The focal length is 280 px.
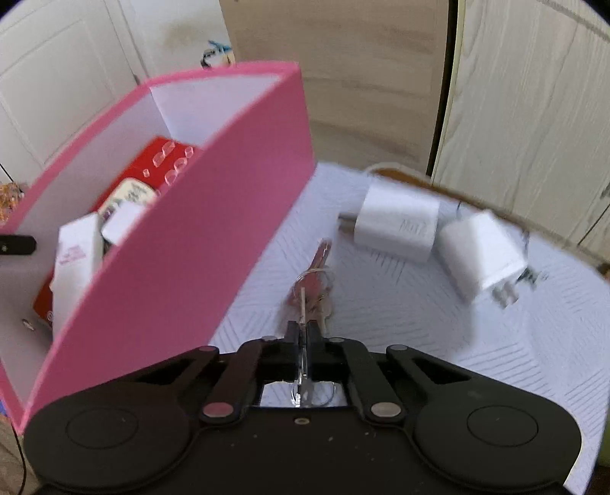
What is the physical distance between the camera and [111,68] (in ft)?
2.859

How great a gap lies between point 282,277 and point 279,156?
87mm

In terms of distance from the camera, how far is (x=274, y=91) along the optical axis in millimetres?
159

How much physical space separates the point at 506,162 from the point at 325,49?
15.32 inches

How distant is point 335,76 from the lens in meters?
0.463

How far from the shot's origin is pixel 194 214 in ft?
0.442

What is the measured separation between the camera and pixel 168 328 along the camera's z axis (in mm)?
140

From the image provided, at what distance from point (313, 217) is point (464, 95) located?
14.16 inches

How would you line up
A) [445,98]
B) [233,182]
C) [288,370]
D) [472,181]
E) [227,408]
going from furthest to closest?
1. [472,181]
2. [445,98]
3. [233,182]
4. [288,370]
5. [227,408]

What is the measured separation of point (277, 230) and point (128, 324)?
0.462 ft

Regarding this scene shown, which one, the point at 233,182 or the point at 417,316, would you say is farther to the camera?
the point at 417,316

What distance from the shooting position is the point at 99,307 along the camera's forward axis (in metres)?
0.095

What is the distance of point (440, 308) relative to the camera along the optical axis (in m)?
0.177

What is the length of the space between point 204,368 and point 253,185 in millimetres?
128

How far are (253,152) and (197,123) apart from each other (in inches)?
6.28

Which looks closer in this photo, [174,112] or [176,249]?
[176,249]

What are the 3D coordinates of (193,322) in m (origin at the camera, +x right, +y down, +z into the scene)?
(-0.065, 0.036, 0.160)

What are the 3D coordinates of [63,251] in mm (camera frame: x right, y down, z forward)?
(-212, -9, 188)

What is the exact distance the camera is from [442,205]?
0.221 m

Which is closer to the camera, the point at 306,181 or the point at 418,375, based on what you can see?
the point at 418,375

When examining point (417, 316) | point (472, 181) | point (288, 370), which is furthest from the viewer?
point (472, 181)

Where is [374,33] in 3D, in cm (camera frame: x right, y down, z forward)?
(12.3, -38.4, 35.0)

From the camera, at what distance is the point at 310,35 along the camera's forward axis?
1.334ft
